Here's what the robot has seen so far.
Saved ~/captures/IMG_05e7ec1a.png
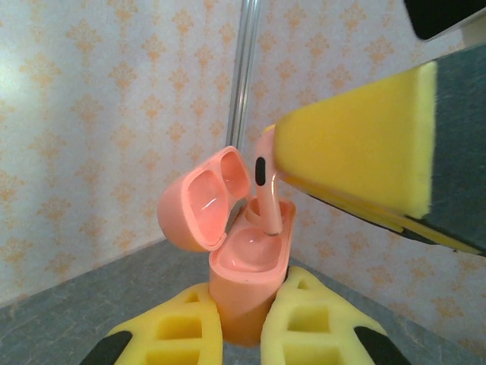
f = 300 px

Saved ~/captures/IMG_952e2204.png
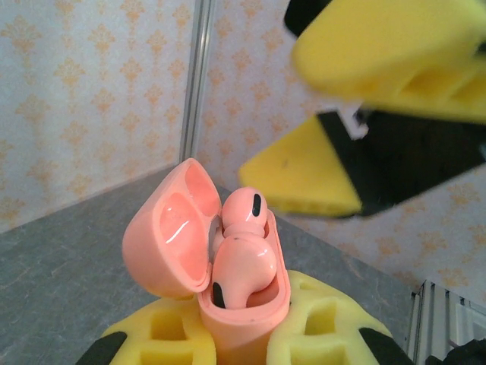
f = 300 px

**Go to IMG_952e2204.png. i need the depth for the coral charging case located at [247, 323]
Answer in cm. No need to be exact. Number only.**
6

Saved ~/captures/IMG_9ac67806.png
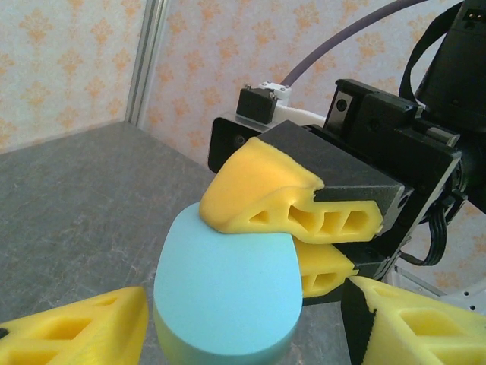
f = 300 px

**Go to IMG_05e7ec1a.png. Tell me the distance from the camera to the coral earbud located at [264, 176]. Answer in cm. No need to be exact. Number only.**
8

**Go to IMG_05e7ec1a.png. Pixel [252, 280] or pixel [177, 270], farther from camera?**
pixel [177, 270]

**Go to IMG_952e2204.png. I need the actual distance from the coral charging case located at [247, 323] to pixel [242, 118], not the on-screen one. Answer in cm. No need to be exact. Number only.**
78

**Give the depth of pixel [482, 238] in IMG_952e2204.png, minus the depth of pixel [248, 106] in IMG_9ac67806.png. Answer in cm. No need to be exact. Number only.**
41

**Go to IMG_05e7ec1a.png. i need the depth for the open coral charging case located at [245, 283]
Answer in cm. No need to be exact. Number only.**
7

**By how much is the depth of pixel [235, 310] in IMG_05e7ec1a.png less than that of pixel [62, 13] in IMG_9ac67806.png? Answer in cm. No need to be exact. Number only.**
46

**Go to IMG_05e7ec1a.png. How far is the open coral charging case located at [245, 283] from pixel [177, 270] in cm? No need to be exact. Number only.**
65

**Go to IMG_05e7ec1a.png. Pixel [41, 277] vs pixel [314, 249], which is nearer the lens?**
pixel [41, 277]

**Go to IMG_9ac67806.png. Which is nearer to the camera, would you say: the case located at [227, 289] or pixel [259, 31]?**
case located at [227, 289]

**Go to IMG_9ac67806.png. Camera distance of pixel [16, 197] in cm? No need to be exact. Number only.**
48

